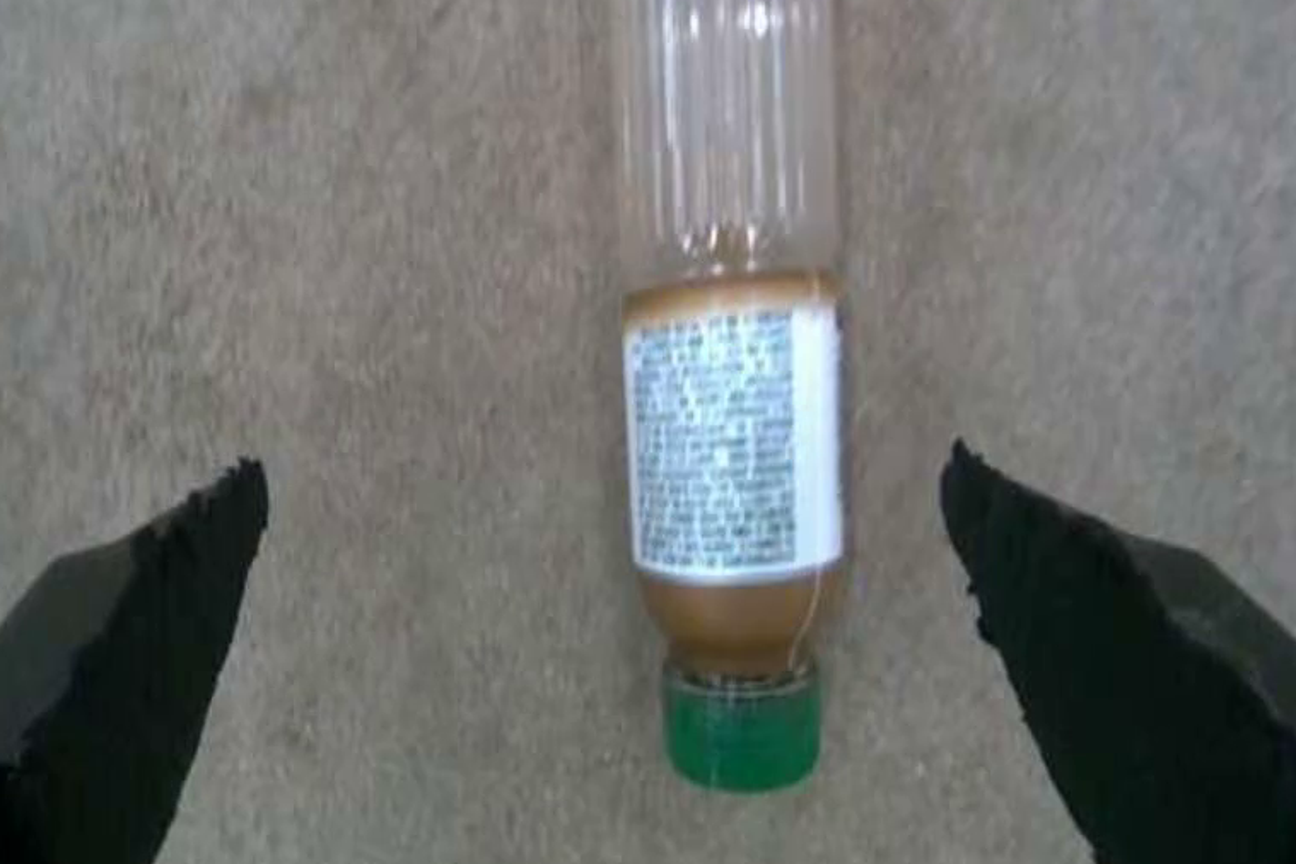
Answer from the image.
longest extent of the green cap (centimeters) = 3.8
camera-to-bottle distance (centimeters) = 22.6
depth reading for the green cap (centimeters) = 20.3
